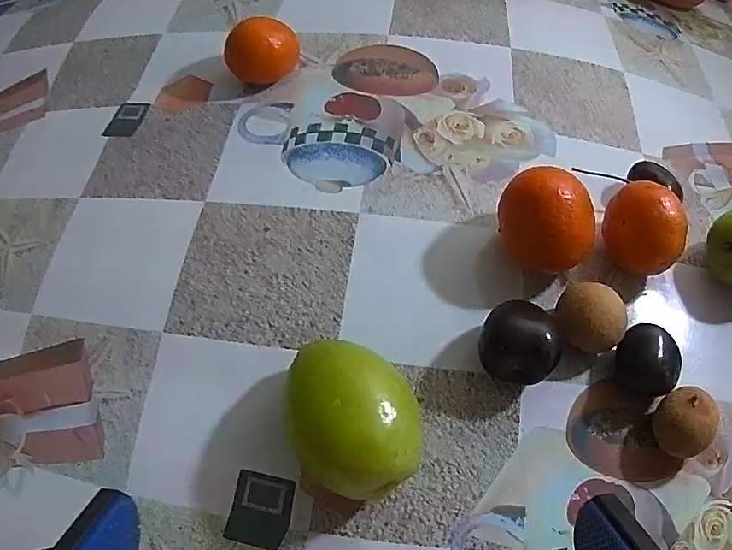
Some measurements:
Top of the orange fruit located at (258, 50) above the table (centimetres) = 3.0
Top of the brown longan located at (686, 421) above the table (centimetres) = 2.1
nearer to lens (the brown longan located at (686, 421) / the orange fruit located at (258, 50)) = brown longan
